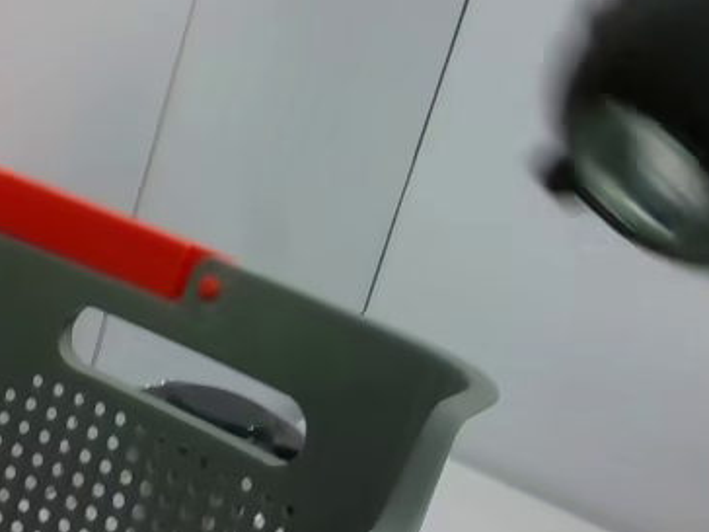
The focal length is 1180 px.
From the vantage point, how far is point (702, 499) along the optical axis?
0.91 meters

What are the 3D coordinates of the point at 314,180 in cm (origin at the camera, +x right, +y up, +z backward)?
(-2.8, 6.0, -82.9)

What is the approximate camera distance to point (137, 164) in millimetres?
636

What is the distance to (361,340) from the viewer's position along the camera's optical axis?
40.3cm

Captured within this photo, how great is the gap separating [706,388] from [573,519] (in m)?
0.14

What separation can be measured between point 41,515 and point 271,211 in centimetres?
36.3

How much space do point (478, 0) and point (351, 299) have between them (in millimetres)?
251

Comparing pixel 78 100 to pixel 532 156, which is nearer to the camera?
pixel 78 100

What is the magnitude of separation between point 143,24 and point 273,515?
28.7 centimetres

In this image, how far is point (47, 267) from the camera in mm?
461

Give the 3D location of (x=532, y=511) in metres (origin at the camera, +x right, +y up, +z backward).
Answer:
(0.131, -0.182, -0.891)

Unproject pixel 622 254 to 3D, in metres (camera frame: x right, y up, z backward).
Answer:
(0.198, 0.008, -0.909)

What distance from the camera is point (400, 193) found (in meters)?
0.96

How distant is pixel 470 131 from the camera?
94.3 centimetres

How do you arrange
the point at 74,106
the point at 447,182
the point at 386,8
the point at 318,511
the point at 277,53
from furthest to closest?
the point at 447,182
the point at 386,8
the point at 277,53
the point at 74,106
the point at 318,511

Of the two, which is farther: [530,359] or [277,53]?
[530,359]

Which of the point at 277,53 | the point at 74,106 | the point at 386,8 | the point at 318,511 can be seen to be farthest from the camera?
the point at 386,8

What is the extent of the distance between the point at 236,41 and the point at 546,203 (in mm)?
337

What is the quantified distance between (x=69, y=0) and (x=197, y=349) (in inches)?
7.95

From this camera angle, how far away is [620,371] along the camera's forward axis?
91.8cm

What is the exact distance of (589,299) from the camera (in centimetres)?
92.1

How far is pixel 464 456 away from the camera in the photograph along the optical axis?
3.180ft

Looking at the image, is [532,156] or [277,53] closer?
[277,53]
